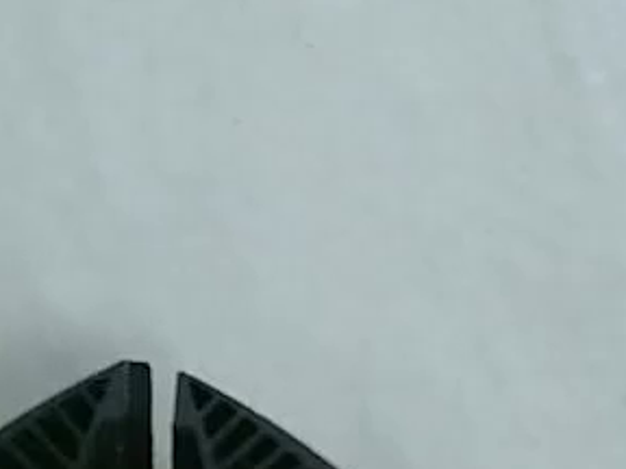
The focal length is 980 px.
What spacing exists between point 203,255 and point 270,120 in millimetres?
21

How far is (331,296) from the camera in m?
0.136

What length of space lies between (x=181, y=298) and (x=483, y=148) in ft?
0.153

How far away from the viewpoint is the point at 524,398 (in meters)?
0.136

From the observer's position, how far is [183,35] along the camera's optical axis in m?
0.140

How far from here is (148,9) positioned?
5.55 inches

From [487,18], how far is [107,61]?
2.13 inches

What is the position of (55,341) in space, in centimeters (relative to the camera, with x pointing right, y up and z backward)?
(-3.6, -1.5, -13.5)

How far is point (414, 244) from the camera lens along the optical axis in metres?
0.138

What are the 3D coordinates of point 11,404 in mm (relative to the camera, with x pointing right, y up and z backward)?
(-42, -24, -134)

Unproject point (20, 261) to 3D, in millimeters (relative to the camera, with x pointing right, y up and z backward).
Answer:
(-42, -4, -136)

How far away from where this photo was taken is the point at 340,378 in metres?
0.135

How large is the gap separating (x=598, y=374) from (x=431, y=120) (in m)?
0.041

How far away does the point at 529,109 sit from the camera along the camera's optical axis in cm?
14.0

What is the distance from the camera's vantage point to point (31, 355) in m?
0.135

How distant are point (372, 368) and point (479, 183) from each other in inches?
1.16

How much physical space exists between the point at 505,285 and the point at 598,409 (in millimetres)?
20

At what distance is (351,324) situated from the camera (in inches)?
5.36
